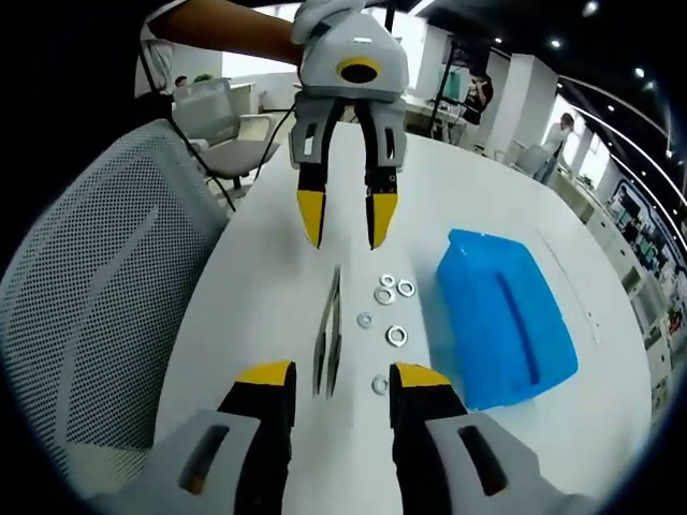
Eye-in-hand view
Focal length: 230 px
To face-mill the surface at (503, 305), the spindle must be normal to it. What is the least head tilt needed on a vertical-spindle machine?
2°
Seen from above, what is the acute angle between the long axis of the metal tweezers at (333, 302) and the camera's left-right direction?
89°
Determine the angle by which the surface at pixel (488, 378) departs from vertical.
4°
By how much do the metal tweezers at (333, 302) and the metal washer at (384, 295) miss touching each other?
0.032 m
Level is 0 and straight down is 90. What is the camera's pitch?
46°
